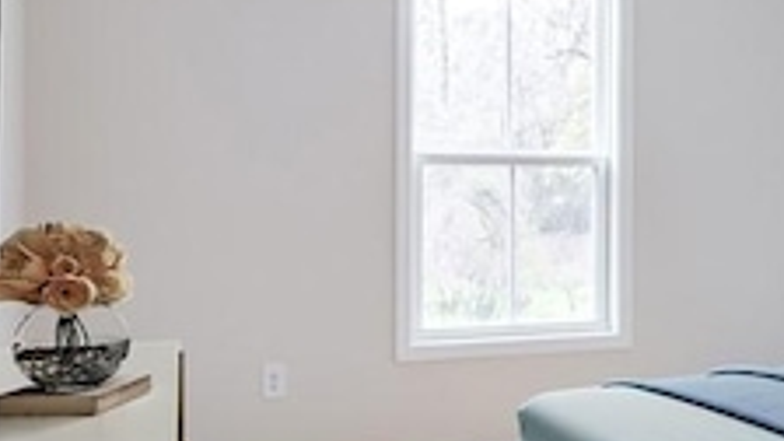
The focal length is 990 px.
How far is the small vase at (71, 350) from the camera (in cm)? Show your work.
Endpoints: (11, 350), (131, 350)
True size ≈ 22.9 cm
Size in the image = 131 - 11 = 120 px
Depth = focal length · true size / size in the image = 990 · 22.9 / 120 = 188.9 cm
